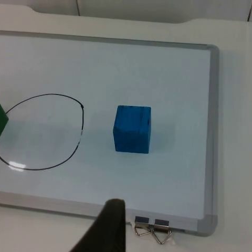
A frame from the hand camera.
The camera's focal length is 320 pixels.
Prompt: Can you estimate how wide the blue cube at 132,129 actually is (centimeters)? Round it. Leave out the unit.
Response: 5

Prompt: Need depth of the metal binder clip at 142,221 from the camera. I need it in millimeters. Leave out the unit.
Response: 394

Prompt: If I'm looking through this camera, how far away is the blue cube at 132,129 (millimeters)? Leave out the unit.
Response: 430

